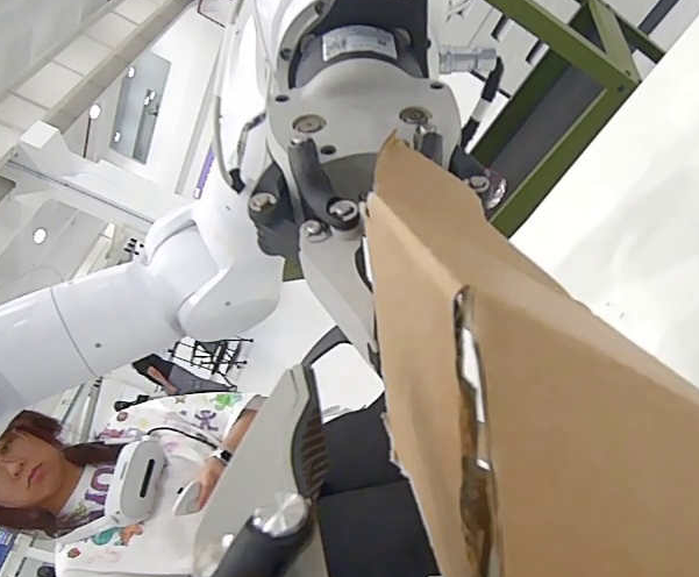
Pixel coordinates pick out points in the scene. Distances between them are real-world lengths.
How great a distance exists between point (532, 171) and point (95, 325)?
0.746 meters

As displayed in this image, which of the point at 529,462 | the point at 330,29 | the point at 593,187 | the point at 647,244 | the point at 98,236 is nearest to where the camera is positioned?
the point at 529,462

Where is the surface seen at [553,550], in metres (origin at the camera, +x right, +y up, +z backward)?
(0.025, -0.032, -0.062)

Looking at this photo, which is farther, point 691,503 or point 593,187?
point 593,187

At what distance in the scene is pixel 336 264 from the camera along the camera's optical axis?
17.9 cm

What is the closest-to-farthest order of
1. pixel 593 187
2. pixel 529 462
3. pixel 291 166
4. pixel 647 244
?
pixel 529 462
pixel 291 166
pixel 647 244
pixel 593 187

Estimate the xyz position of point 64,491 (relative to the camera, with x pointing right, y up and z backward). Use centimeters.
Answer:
(-51.3, -36.0, -101.3)

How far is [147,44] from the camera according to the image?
6087mm

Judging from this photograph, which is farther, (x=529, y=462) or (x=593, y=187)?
(x=593, y=187)

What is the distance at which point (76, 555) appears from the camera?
101.7 cm

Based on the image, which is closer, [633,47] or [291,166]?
[291,166]

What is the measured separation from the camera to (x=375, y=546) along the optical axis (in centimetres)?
80.2

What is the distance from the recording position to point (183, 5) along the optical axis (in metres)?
6.149

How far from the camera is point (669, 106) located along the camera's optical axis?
1.391 feet

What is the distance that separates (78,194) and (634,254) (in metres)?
5.616

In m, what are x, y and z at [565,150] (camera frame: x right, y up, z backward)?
(0.340, 0.223, -0.867)

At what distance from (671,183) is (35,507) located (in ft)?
3.551

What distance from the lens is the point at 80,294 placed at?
0.527m

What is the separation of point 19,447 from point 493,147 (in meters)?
1.055

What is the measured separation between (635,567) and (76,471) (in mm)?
1153

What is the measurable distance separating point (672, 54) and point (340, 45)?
1.176 ft

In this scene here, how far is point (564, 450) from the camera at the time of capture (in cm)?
7.1

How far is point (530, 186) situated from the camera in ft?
3.051
